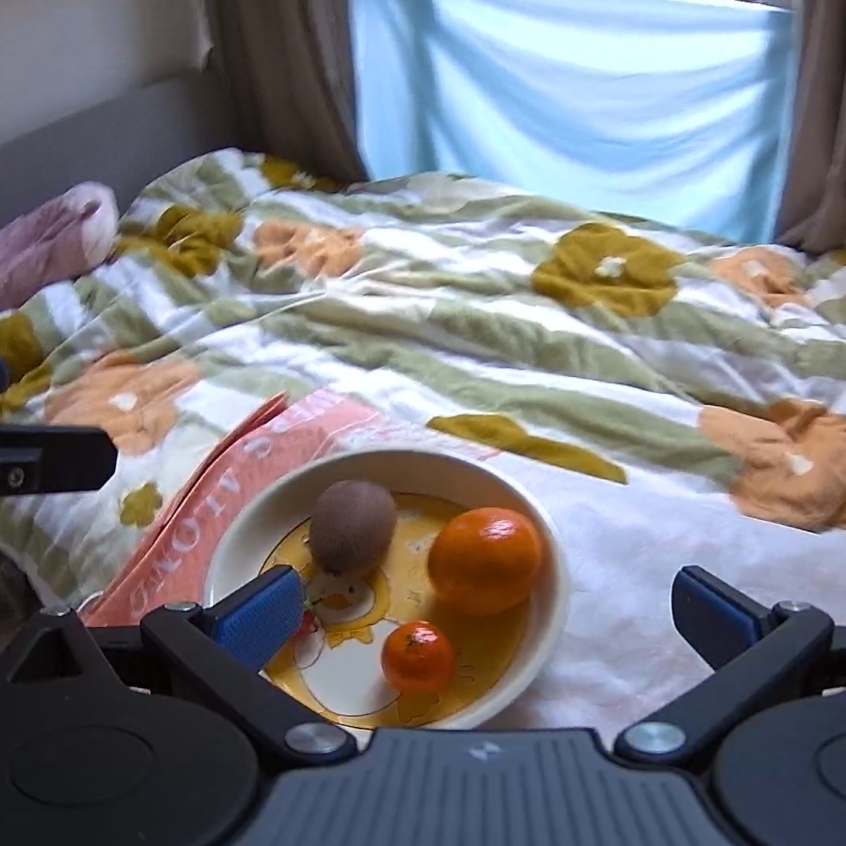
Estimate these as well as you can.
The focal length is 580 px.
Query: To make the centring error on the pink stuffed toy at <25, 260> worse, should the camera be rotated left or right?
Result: right
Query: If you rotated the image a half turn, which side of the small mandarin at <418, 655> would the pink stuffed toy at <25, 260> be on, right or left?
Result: right
